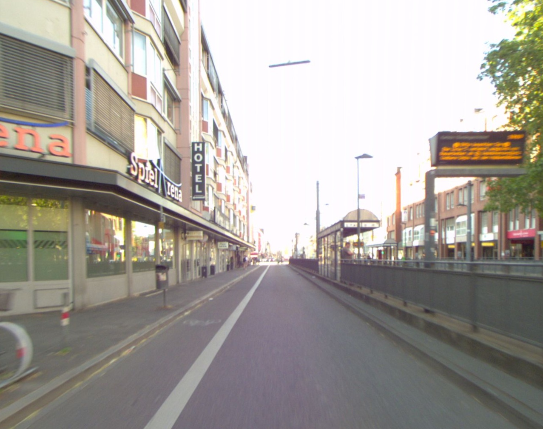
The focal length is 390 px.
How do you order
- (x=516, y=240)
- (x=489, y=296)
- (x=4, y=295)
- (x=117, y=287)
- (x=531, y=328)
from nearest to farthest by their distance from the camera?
(x=531, y=328) < (x=489, y=296) < (x=4, y=295) < (x=117, y=287) < (x=516, y=240)

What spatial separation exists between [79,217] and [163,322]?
3.61m

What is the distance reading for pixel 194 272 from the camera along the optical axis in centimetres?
2318

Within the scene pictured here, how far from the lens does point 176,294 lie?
618 inches

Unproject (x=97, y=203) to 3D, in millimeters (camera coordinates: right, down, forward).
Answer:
(-4614, -261, 10378)

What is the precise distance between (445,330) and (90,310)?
29.5 ft

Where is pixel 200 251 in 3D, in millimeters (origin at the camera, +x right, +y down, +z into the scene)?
(-4855, 2584, 26346)

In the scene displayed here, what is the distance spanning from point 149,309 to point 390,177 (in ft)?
232

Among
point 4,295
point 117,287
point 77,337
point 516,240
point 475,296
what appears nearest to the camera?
point 475,296

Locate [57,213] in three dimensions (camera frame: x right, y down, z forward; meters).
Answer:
(-6.56, 0.00, 11.98)

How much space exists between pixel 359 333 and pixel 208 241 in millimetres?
18065

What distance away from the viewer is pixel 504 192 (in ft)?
84.9

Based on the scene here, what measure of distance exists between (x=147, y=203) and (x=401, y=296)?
799 cm

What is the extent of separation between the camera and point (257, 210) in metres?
71.0

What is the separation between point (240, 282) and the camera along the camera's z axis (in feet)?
82.7

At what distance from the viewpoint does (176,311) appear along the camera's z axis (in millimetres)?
11012

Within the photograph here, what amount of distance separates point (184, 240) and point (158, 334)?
44.5 feet

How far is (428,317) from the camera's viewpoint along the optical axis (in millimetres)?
6546

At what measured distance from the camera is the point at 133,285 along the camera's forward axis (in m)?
13.8

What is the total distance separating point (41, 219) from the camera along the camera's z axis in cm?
955

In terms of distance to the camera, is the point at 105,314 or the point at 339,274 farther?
the point at 339,274
